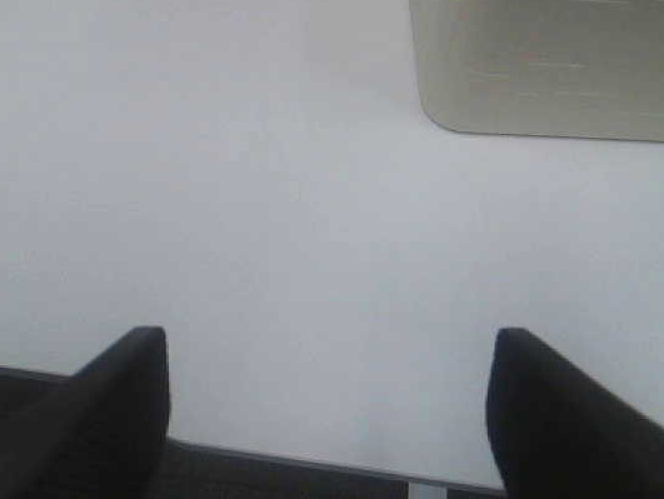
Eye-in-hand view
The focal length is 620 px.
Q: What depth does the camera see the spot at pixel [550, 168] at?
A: 16.7 inches.
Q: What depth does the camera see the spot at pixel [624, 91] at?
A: 14.9 inches.
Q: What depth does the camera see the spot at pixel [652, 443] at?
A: 3.2 inches.
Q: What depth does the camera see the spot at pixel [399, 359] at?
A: 13.4 inches.
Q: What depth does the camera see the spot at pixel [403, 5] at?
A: 19.9 inches.
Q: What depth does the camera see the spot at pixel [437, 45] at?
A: 14.5 inches.
